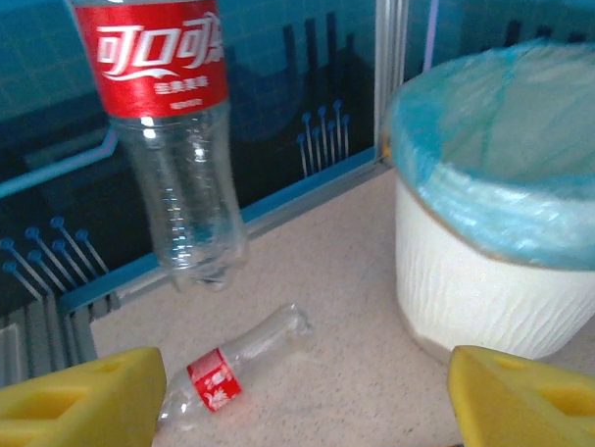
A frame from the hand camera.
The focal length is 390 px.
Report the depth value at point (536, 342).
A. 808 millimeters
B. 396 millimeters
B
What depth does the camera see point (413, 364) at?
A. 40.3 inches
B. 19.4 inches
B
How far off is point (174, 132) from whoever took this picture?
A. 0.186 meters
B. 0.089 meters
A
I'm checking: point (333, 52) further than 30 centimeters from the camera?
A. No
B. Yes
B
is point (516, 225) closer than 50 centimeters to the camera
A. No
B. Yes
B
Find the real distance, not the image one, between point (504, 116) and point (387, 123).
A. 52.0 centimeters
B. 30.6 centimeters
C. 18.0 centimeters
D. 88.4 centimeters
C
